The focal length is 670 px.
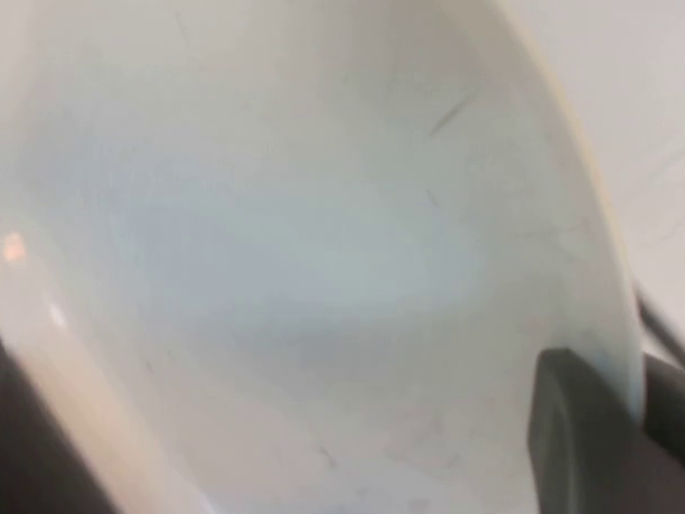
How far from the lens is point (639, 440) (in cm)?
8.4

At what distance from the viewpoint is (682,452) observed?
8.3 cm

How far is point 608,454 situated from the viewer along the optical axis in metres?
0.080

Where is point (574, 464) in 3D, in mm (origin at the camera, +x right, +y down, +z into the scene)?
(27, 24, 78)

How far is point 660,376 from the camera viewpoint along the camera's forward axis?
10.1cm

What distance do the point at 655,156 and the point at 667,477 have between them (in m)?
0.413

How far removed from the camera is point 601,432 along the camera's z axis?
8.6 centimetres

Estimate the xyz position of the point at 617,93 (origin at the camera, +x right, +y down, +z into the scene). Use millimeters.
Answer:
(171, -102, 430)

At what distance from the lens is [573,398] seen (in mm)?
95

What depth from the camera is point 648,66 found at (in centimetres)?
41.7

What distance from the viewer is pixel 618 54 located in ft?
1.368

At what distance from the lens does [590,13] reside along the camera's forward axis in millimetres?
405

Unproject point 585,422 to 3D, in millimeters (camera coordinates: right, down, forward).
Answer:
(31, 21, 88)

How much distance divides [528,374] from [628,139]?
14.01 inches
